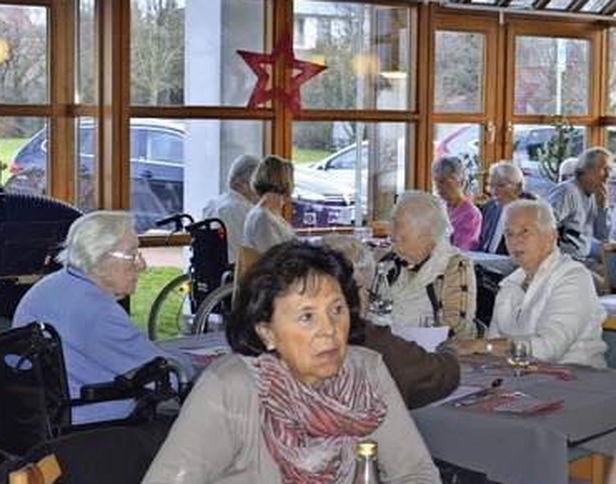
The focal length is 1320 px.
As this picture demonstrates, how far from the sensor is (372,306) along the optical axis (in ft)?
18.3

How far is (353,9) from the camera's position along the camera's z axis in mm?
10698

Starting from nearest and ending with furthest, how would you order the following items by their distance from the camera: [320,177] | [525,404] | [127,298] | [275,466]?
[275,466] → [525,404] → [127,298] → [320,177]

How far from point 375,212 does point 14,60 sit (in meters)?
3.27

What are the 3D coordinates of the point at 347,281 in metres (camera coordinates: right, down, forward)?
(0.10, 0.11, 3.52)

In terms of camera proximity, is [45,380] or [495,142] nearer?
[45,380]

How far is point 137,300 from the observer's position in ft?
33.5

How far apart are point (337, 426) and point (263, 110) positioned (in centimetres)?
724

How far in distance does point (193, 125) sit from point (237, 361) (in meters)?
6.93

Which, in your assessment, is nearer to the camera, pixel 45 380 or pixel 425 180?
pixel 45 380

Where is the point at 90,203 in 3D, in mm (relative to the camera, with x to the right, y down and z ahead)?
(-1617, -285, 9816)

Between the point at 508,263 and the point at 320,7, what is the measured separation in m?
2.72

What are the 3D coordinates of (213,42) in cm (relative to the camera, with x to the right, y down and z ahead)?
(-72, -153, 1012)

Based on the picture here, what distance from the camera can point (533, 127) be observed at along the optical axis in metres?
12.0

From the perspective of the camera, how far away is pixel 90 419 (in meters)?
4.96

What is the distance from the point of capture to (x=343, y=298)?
343cm

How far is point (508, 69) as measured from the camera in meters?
11.9

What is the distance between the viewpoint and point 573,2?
1221 centimetres

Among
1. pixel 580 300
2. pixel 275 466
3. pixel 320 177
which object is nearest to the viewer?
pixel 275 466

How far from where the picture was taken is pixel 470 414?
4370mm

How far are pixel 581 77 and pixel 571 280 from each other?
7424 mm

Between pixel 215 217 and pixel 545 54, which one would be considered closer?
pixel 215 217

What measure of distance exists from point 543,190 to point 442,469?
7.71 meters
